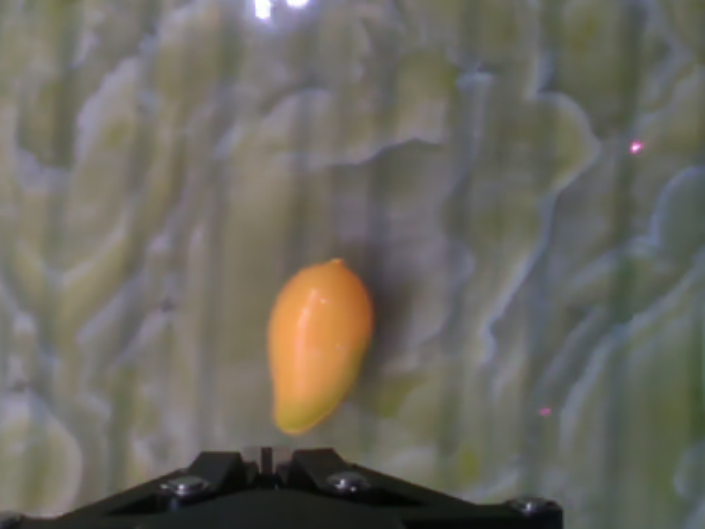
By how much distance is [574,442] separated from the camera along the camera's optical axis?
16.60 inches

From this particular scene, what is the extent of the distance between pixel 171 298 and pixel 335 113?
123mm

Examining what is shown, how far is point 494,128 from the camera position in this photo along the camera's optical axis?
421mm

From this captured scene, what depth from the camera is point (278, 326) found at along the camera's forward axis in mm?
388

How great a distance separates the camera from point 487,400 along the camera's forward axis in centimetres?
41.8

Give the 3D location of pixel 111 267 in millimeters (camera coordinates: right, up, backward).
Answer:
(-118, -2, -404)

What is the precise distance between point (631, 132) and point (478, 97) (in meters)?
0.078

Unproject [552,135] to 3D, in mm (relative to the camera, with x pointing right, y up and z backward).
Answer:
(99, 64, -424)

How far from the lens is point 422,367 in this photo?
416 millimetres

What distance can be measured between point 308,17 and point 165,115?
0.087 m

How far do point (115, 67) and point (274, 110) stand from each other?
8.2 centimetres

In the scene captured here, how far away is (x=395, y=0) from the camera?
41.8cm

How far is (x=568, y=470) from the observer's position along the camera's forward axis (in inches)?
16.58

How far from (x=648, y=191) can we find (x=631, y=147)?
23mm

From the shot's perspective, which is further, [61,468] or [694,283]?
[694,283]

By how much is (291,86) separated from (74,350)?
16.9 cm

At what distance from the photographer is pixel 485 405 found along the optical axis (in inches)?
16.47

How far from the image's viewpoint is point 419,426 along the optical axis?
415mm

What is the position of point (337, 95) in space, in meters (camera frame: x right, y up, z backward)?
(-0.007, 0.085, -0.415)
